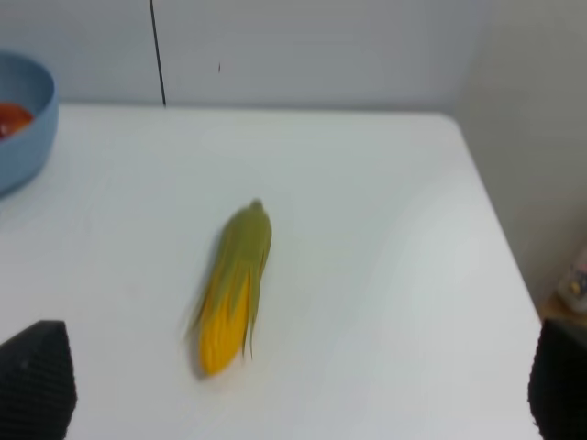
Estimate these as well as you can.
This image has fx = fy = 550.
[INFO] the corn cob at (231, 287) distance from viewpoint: 48.4 cm.
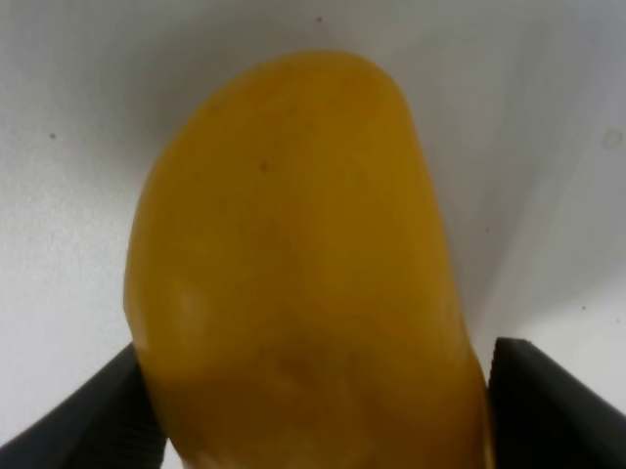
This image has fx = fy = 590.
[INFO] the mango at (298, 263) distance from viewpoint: 8.4 cm.
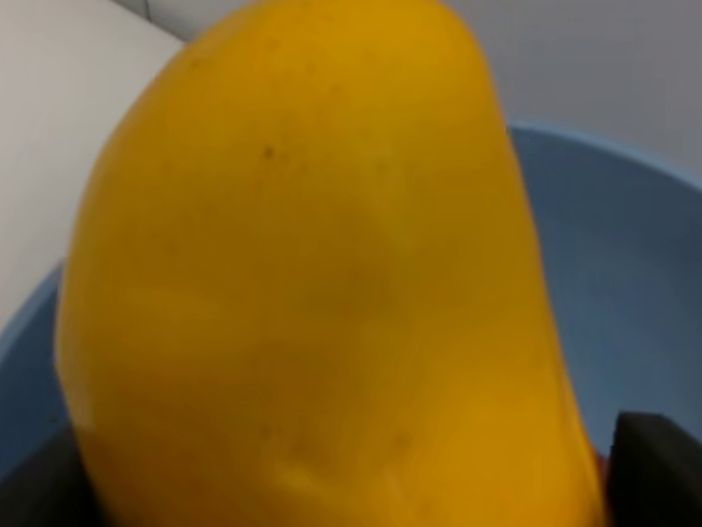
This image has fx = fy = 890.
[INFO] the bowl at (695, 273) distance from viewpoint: 21.9 cm.
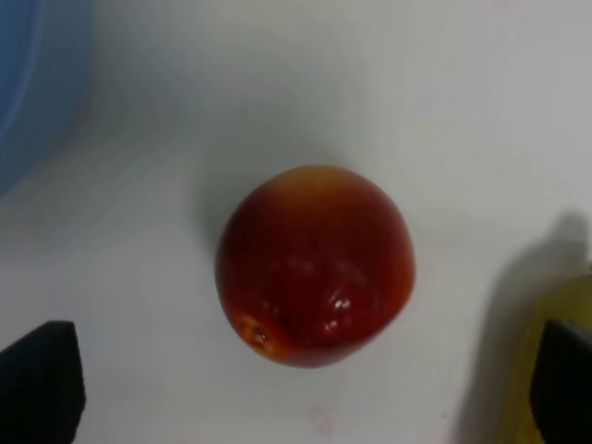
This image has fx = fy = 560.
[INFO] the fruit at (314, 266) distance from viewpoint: 17.8 cm.
